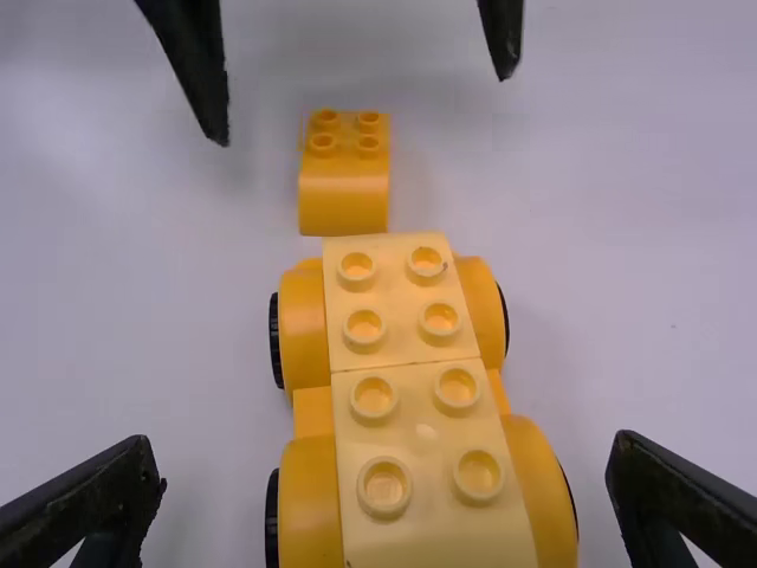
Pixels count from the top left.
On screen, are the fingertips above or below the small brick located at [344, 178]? Below
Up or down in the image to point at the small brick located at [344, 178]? Up
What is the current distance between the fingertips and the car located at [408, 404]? 1.4cm
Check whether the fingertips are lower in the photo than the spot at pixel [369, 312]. Yes
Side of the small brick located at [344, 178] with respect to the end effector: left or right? Left
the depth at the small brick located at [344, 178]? 15.9cm
